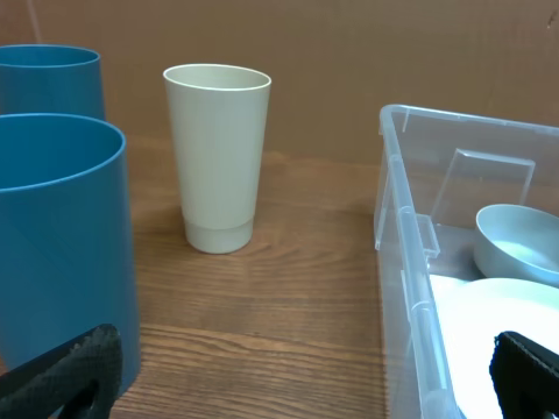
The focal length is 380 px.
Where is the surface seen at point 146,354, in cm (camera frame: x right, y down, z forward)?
(-9.6, 10.5, 28.2)

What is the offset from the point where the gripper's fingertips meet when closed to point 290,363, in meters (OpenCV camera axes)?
(0.002, 0.081, 0.185)

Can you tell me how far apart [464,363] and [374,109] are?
0.401m

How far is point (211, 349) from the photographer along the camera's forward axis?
0.288 meters

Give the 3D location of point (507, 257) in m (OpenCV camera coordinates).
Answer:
(0.200, 0.043, 0.316)

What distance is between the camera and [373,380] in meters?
0.270

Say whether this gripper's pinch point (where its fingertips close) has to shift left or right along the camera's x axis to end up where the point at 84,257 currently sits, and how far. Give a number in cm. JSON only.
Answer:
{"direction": "left", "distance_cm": 9.8}

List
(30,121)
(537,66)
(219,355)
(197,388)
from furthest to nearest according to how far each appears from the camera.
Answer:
(537,66), (219,355), (197,388), (30,121)

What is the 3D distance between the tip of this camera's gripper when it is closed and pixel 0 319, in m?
0.165

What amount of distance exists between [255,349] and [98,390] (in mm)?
213

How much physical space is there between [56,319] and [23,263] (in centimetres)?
3.8

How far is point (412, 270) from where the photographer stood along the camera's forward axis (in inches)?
6.87

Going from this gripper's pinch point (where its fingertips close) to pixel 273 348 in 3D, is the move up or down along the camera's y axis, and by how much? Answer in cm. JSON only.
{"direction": "down", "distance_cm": 7.3}

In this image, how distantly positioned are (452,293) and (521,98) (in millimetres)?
393

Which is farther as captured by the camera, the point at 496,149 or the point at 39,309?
the point at 496,149

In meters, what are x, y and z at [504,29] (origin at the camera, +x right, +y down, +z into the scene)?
(0.306, -0.244, 0.487)

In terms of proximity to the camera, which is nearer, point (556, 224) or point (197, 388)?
point (197, 388)

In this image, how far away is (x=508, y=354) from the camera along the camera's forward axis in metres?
0.084

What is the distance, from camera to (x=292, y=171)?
1.836 ft

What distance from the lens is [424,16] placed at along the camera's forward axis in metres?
0.493

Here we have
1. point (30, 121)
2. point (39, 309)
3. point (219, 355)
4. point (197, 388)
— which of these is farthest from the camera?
point (219, 355)

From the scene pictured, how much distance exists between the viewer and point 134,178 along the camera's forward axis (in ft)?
1.673

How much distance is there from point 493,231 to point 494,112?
242 mm

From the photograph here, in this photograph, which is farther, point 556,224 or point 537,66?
point 537,66

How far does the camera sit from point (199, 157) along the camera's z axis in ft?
1.060

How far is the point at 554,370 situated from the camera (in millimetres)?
68

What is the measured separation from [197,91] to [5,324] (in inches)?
7.41
